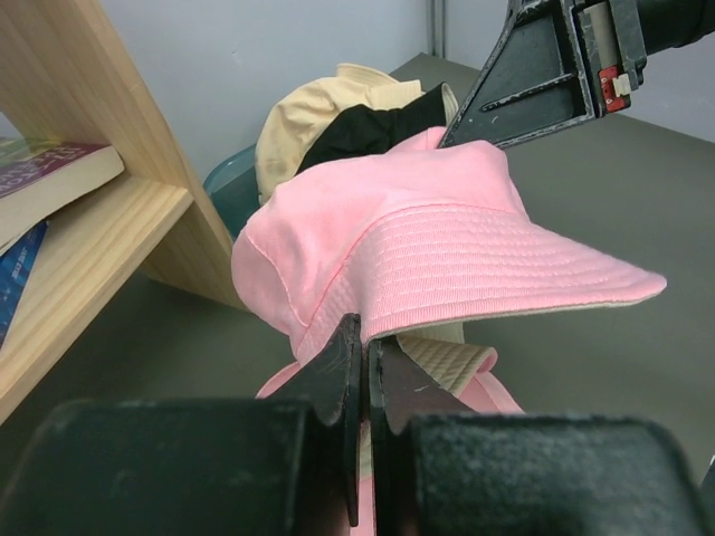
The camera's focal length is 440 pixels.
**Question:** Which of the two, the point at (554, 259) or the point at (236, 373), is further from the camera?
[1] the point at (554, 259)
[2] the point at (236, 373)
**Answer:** [2]

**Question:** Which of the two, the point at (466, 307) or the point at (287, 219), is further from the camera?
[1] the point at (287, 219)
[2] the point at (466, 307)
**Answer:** [1]

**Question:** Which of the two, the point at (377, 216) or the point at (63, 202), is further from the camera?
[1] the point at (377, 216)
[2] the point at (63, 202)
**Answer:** [2]

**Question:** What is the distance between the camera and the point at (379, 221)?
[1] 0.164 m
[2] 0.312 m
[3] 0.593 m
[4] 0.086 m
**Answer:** [1]

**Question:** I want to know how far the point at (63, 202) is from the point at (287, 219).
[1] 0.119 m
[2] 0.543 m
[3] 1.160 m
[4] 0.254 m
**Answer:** [4]

